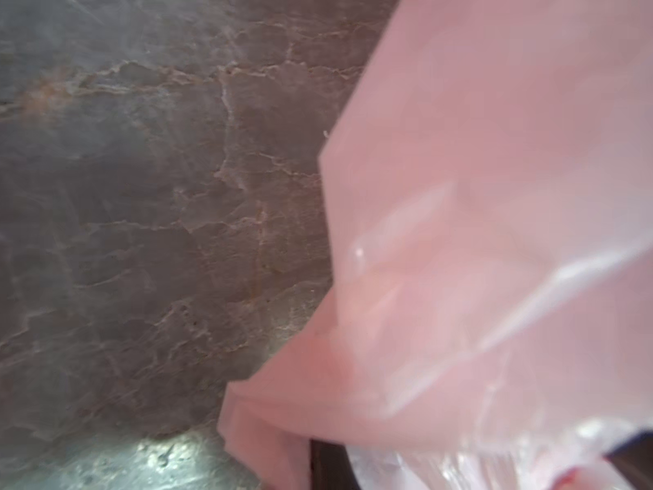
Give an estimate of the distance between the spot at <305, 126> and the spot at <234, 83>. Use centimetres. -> ~3.5 centimeters
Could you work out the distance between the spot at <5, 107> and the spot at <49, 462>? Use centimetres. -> ~11.7 centimeters
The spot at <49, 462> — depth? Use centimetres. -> ~9.2 centimeters
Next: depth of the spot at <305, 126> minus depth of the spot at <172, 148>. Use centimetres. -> ~2.3 centimeters
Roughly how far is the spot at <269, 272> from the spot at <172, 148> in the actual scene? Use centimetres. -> ~6.3 centimeters
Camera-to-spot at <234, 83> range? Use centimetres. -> ~11.8 centimeters
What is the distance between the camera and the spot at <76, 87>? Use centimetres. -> ~9.6 centimeters
